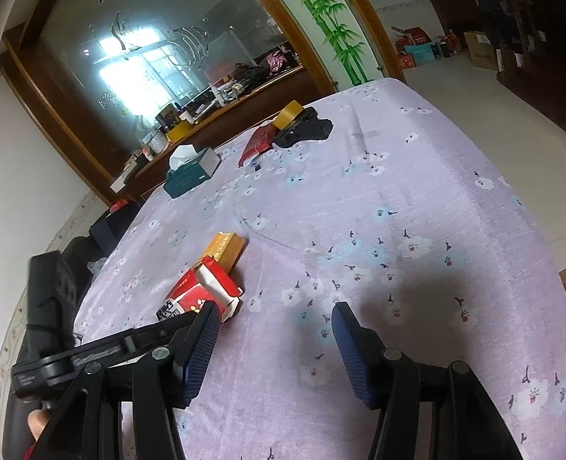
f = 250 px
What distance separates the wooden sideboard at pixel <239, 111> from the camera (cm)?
I'd say 78.7 cm.
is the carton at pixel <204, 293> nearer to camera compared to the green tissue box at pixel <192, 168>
Yes
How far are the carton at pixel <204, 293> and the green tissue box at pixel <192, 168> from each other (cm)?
Around 40.8 cm.
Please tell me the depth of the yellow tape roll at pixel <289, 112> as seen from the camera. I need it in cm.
Around 47.8 cm.
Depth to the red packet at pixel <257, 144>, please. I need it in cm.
The depth is 49.0 cm.
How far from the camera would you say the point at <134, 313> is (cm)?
It's 33.5 cm away.
